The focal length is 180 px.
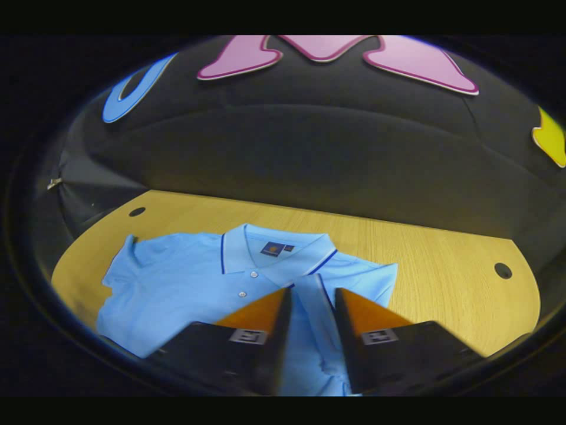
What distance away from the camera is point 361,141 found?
21.4 centimetres

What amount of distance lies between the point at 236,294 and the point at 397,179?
30.8 centimetres

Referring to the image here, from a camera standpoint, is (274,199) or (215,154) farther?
(274,199)

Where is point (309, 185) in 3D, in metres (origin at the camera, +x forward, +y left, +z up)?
(0.318, -0.046, 0.056)

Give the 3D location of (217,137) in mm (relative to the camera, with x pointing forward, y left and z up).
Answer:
(282, 126, 158)

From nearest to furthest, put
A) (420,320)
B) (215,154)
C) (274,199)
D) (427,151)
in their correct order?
(420,320) < (427,151) < (215,154) < (274,199)

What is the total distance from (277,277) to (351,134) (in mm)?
245

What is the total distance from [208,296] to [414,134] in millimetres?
375

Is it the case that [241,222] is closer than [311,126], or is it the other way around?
[311,126]

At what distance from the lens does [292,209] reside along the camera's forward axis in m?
0.384

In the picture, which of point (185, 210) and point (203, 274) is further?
point (185, 210)

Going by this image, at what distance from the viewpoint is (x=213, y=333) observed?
2.47 inches

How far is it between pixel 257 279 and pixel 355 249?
16.5 cm

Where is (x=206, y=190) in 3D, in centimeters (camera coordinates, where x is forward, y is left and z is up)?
(43.7, 20.7, 6.9)

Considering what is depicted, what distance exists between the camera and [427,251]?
0.787 feet

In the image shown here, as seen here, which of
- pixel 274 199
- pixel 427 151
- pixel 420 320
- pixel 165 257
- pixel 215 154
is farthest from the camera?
pixel 274 199

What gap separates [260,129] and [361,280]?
0.956ft

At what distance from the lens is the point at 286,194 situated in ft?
1.177

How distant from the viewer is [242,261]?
258 mm

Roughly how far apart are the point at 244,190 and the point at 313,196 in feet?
0.500

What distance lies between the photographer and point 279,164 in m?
0.299

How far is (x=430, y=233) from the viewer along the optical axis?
0.914 feet

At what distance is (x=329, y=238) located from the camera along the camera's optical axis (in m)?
0.283
